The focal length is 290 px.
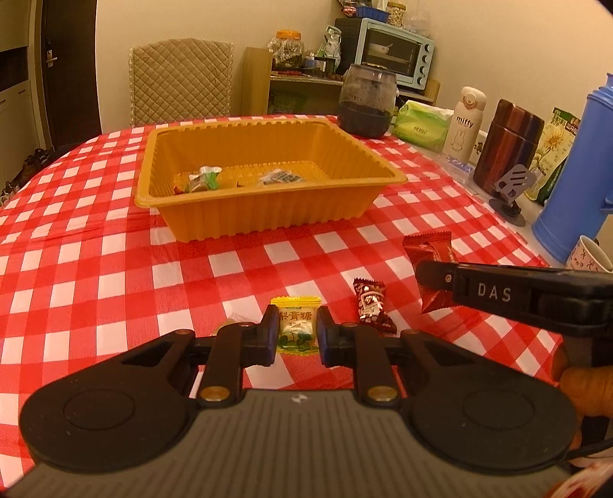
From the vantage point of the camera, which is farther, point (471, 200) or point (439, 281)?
point (471, 200)

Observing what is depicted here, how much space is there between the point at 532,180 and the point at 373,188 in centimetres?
34.0

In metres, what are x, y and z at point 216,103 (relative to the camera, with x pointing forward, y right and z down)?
(1.055, -0.343, -0.574)

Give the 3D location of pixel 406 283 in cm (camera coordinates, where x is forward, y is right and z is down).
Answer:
(26.3, 10.5, 4.1)

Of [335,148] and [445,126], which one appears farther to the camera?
[445,126]

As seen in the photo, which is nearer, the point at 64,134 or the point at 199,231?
the point at 199,231

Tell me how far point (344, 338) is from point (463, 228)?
13.49 inches

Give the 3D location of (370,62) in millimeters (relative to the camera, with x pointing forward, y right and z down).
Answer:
(1098, 330, -826)

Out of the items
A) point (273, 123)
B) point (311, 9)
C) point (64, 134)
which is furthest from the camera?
point (64, 134)

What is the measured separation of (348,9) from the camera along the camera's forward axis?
3.303 ft

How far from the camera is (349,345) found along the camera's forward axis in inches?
3.71

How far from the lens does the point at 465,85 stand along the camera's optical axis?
1032mm

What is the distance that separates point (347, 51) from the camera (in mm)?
1099

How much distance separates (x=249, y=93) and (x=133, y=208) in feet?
3.44

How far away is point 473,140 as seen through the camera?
513 millimetres

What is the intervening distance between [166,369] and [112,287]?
0.19 m

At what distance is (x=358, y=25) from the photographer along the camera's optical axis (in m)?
0.98

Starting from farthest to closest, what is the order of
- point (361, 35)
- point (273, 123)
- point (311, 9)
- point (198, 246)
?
point (311, 9) → point (361, 35) → point (273, 123) → point (198, 246)

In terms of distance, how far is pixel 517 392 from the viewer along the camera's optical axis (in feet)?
0.16

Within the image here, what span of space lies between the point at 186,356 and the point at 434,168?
1.750 ft

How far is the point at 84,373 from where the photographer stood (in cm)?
5.6

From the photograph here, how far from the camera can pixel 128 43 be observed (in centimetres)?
88.0

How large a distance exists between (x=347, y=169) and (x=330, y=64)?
100.9 cm
